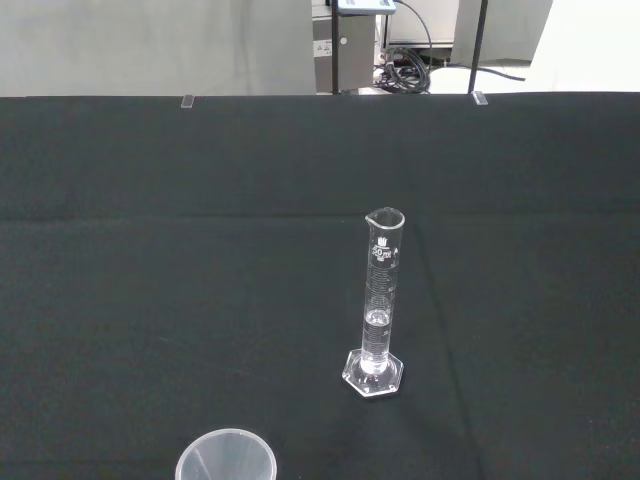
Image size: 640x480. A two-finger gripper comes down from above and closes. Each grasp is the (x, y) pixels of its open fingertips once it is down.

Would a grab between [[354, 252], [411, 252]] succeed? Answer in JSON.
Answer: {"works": true}

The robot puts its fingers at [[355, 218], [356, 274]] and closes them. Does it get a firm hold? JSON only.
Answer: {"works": false, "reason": "slips"}

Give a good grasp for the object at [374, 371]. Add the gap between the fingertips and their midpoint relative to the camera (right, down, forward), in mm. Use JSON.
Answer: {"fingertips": [[351, 244], [413, 250]], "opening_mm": 51, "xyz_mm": [49, 5, 502]}

